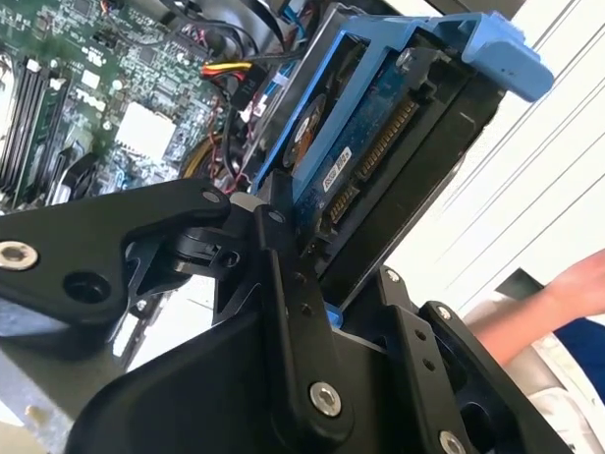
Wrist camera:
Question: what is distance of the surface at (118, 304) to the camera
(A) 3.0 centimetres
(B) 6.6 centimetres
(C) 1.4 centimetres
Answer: (B)

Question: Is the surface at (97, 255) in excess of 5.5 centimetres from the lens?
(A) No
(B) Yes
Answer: (B)

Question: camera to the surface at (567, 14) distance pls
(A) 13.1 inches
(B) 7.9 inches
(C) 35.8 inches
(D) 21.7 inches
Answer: (A)

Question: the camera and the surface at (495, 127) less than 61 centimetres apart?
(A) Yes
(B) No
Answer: (A)

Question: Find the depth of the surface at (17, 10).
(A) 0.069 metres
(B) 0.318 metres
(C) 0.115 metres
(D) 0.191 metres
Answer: (B)

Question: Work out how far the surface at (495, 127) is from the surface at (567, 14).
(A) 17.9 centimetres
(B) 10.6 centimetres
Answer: (B)

